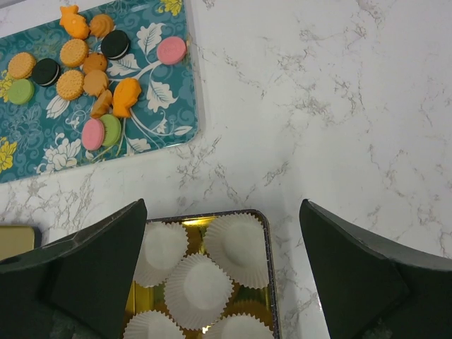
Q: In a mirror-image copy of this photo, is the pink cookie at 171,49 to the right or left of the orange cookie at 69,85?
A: Left
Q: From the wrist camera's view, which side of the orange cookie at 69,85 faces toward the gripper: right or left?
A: Right
